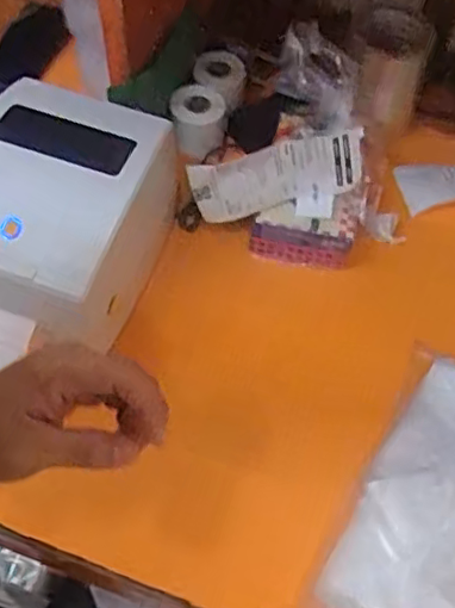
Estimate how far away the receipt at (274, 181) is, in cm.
74.8
